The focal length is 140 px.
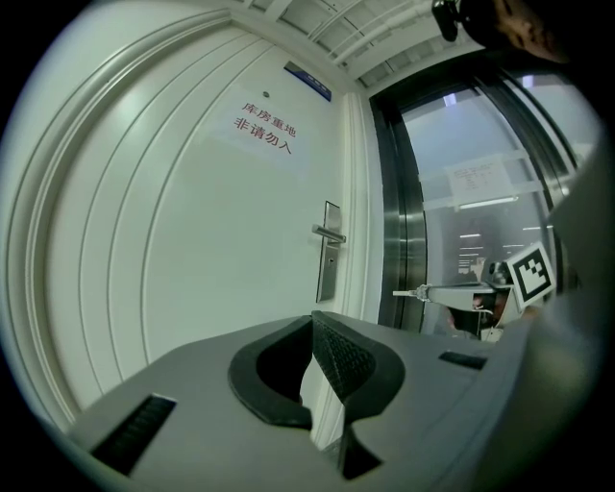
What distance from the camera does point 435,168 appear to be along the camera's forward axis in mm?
622

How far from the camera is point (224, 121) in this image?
28.1 centimetres

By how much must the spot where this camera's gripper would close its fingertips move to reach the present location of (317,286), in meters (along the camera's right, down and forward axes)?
(0.015, 0.078, 0.326)

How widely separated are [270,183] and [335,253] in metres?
0.297

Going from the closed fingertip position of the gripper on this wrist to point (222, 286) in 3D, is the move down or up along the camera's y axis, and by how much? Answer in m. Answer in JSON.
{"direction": "down", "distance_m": 0.037}

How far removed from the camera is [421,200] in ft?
2.205

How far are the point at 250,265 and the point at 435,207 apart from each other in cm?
89.0

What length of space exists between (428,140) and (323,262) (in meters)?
1.042

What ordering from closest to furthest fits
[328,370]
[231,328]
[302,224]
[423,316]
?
[328,370] → [231,328] → [302,224] → [423,316]

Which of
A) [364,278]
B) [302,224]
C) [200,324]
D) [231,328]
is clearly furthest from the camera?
[364,278]

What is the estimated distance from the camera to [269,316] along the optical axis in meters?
0.333

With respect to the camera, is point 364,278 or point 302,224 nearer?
point 302,224

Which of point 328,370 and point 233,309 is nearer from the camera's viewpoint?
point 328,370

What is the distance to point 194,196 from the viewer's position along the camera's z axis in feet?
0.817

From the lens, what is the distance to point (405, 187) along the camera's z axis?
0.750 m

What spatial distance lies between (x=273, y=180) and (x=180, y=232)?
10.15 inches

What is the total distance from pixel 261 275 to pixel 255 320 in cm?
11.1

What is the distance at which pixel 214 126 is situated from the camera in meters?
0.267

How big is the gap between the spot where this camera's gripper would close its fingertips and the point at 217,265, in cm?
26.1

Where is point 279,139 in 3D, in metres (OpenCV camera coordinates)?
(-0.095, -0.323, 0.385)

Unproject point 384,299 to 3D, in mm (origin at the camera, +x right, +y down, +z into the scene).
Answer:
(356, 262, 620)

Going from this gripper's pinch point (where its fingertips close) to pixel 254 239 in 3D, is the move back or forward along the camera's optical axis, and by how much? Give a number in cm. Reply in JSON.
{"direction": "forward", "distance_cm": 21.8}

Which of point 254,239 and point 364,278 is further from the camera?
point 364,278

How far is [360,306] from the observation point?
0.484m

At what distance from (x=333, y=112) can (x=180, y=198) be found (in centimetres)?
78.5

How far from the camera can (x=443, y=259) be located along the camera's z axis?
1.811 ft

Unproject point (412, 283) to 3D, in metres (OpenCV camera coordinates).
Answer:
(0.521, 0.201, 0.632)
